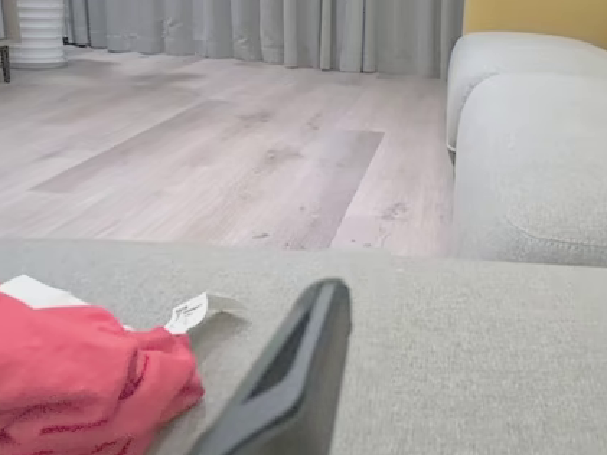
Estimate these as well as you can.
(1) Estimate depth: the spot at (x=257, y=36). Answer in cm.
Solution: 390.9
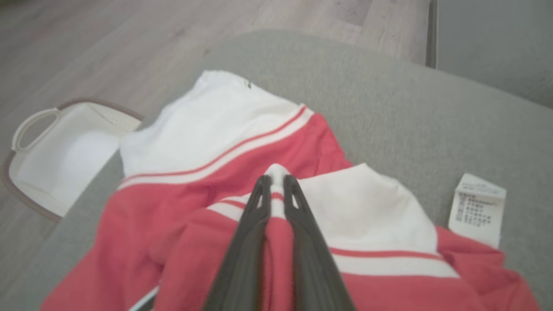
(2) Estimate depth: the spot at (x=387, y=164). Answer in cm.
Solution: 18.3
